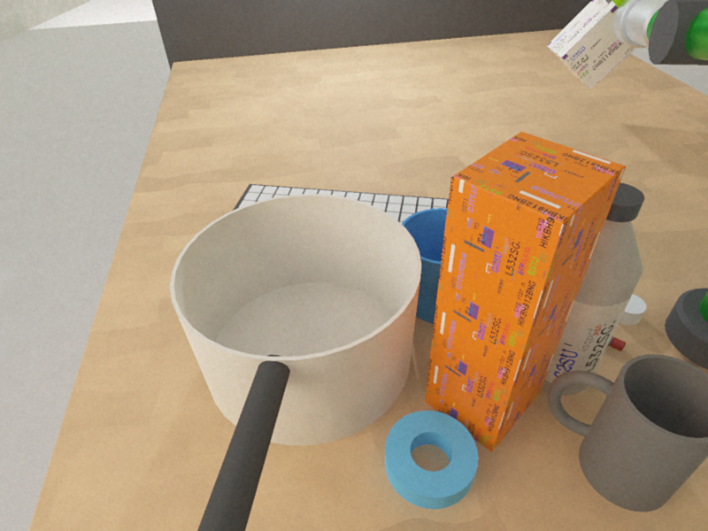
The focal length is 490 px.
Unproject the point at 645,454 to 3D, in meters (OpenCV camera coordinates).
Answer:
(0.186, 0.121, 0.313)

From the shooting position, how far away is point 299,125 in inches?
33.41

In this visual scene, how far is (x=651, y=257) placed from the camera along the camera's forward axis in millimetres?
563

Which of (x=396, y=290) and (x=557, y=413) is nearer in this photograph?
(x=557, y=413)

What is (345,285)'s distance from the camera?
535 millimetres

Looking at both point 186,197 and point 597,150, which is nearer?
point 186,197

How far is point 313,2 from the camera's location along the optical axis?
1081 mm

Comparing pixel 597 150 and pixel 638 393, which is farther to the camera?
pixel 597 150

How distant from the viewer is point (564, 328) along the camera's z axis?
14.71 inches

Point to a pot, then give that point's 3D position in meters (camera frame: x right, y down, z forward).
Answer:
(296, 307), at (-0.061, 0.044, 0.512)

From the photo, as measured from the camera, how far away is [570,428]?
379 millimetres

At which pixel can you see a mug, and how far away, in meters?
(633,443), 0.316 meters

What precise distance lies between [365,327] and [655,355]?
24.8cm

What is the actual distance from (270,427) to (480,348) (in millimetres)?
150

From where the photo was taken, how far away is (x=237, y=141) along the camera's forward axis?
31.89 inches

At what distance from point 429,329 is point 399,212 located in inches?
7.27

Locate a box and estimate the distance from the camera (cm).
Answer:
[511,276], 28.3 cm

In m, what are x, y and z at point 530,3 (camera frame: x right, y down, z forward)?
(0.419, -0.623, 1.162)

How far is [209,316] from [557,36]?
68.9 cm

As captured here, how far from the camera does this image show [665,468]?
313mm
